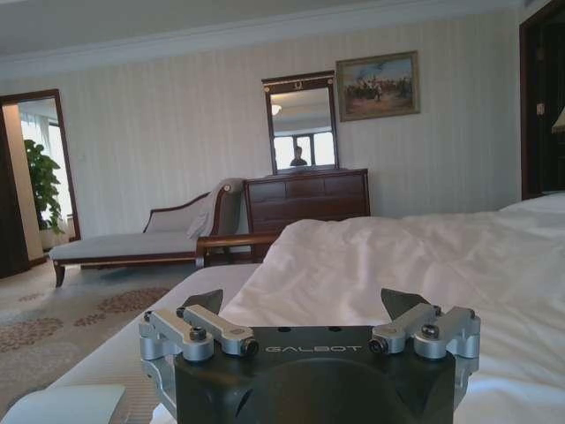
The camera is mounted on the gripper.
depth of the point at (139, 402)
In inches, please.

~26.8 in.

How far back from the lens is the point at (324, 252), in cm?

~105.5 cm.

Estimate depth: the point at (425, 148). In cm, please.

~355.2 cm.

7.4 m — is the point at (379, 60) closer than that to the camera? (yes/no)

Yes.

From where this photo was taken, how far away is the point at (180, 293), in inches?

~53.2 in.

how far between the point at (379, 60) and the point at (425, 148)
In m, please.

~1.013 m.

